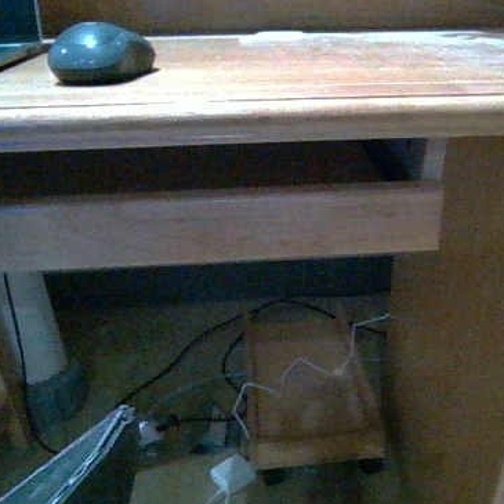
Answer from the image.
from the fingertips, is the mouse under 20 centimetres away
(yes/no)
No
